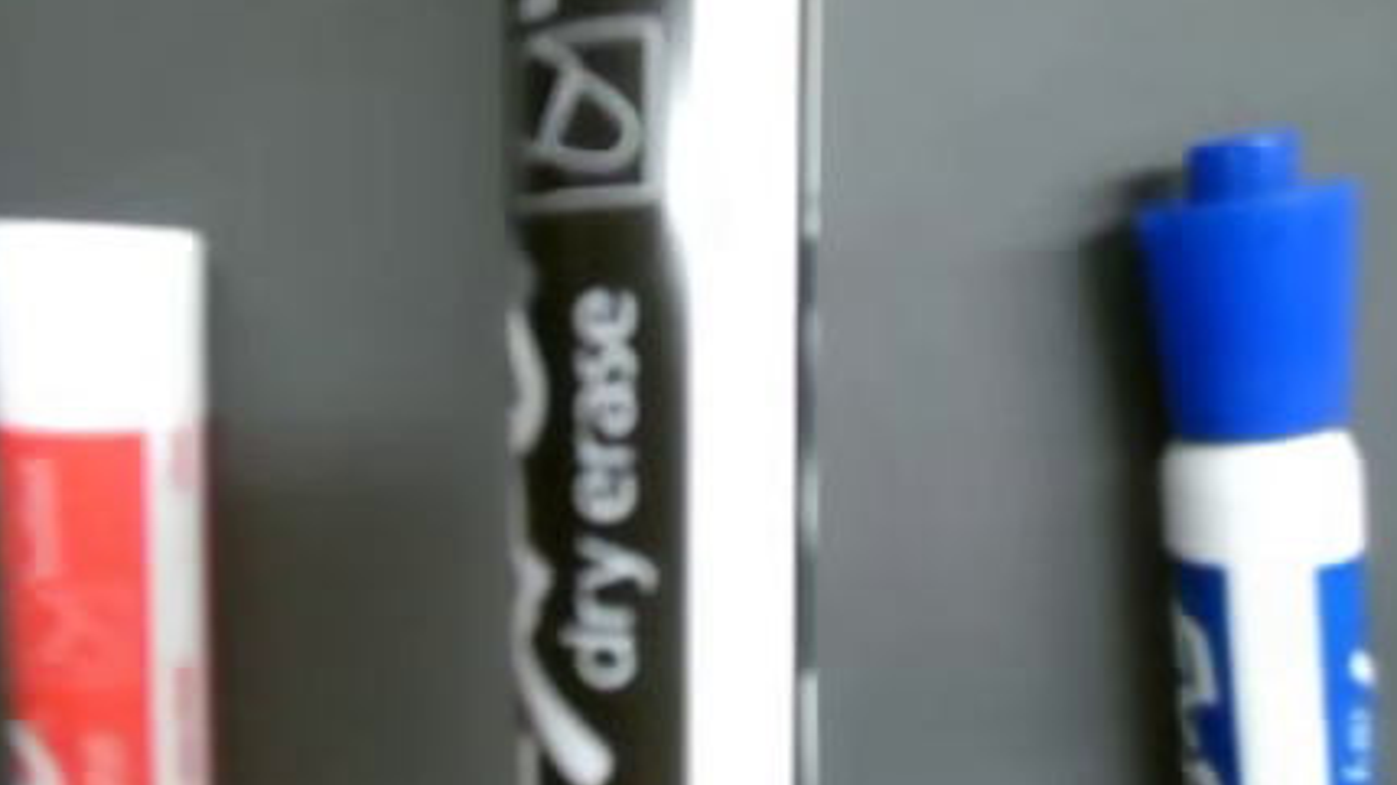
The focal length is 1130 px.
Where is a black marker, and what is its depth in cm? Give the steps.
Pixel: (662, 444)
Edges: (508, 408), (811, 405)
Span in pixels = √((811 − 508)² + (408 − 405)²) = 303 px
Actual span ≈ 1.7 cm
Distance = focal length × actual span ÷ span in pixels = 1130 × 1.7 ÷ 303 = 6.3 cm
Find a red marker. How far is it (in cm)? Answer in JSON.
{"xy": [96, 705], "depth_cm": 10.5}
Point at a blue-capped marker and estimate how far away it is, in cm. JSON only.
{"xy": [1278, 669], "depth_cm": 10.8}
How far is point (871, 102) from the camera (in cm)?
11.6
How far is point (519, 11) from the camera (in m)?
0.061
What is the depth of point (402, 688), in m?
0.125
